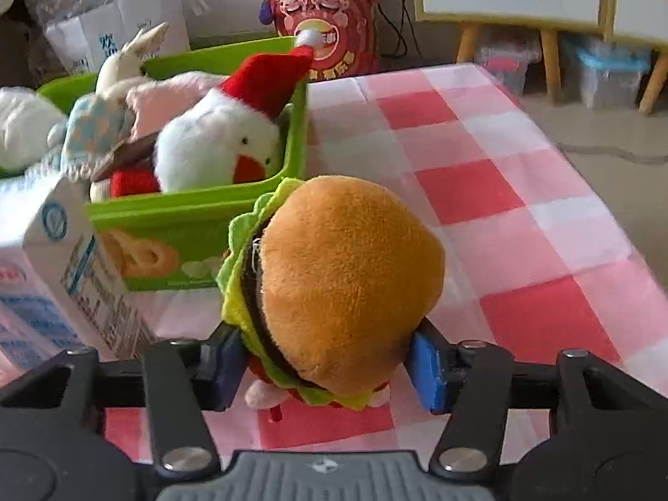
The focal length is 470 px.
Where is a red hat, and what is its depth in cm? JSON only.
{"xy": [265, 79], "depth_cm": 24.7}
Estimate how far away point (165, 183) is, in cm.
21.2
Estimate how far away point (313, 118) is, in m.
0.37
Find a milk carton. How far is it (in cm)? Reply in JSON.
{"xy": [17, 247], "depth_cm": 13.1}
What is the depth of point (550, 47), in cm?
85.9
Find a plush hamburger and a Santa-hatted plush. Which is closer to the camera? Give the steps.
Plush hamburger: at (328, 278), depth ≈ 11.2 cm
Santa-hatted plush: at (227, 139), depth ≈ 21.7 cm
Depths: 11.2 < 21.7
Closer to the camera: plush hamburger
